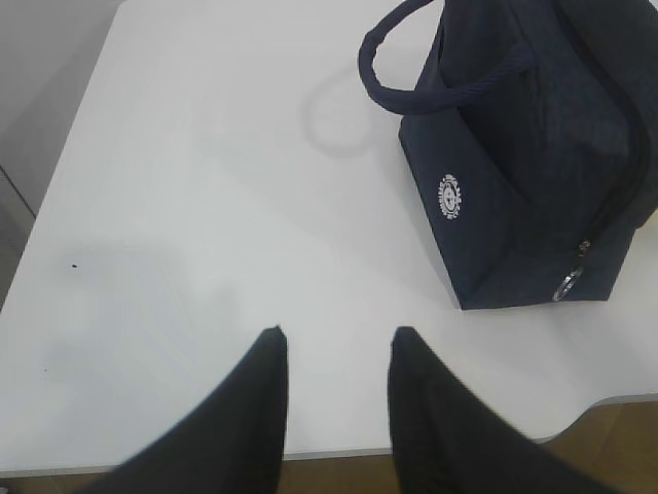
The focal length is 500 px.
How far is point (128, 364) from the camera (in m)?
0.36
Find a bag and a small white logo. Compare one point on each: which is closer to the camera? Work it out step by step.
Bag: at (528, 131), depth ~ 27.3 cm
Small white logo: at (448, 189), depth ~ 37.0 cm
Comparison: 27.3 < 37.0
Closer: bag
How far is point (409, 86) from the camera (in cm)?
54.8
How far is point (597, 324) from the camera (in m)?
0.38
